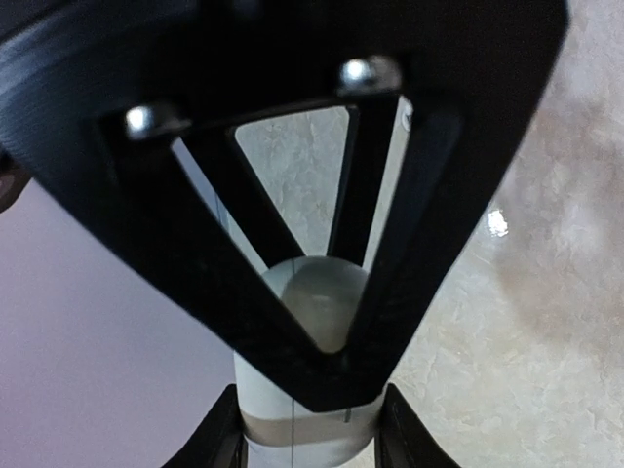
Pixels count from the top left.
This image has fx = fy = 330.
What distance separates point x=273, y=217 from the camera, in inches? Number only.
3.4
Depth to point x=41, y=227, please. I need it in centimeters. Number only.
32.3
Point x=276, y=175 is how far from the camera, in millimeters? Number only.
420
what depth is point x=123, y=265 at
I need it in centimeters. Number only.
40.0
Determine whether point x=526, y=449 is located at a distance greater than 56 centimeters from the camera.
No.
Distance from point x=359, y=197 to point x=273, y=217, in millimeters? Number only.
24
